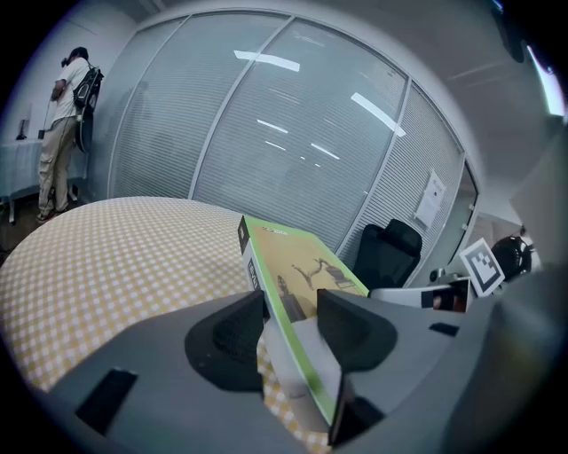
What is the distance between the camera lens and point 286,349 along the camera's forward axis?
0.067 m

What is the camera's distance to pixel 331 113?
66.2cm

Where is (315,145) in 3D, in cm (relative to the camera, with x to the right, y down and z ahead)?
(18.1, -48.3, 72.8)

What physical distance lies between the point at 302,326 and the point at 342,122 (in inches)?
39.35

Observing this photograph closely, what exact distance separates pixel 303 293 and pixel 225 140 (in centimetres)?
90.0

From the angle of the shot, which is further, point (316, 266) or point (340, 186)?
point (340, 186)

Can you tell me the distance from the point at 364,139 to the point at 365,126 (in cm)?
9.7

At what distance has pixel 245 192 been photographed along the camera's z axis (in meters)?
0.794

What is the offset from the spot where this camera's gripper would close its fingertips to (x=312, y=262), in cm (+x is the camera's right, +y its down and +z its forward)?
(2.4, -1.0, 4.3)

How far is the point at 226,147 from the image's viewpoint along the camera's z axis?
2.312 feet

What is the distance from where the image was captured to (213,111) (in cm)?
62.0

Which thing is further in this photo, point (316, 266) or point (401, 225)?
point (401, 225)

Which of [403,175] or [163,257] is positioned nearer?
[163,257]

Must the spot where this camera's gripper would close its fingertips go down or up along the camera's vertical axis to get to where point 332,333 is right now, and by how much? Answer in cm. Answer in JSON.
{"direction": "down", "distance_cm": 1.9}

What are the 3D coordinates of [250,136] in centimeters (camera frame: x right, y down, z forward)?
(-20.6, -52.7, 69.5)

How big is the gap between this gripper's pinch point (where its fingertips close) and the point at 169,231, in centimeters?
38.4

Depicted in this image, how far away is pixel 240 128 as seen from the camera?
2.212 ft

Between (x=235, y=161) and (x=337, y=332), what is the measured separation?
0.873 meters

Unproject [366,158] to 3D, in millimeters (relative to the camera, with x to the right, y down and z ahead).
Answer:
(541, -448, 753)

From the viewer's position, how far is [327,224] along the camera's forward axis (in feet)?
2.886

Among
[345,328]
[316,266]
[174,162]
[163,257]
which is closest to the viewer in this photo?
[345,328]

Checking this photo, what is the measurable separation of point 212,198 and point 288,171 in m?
0.513

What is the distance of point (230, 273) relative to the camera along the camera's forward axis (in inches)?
11.24

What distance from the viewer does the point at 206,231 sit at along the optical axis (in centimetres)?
39.3

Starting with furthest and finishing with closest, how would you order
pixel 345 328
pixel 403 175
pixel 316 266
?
pixel 403 175 → pixel 316 266 → pixel 345 328

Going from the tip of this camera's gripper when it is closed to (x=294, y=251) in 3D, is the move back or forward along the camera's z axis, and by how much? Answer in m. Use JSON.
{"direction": "forward", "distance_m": 0.046}

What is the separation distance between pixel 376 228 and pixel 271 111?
3.376 feet
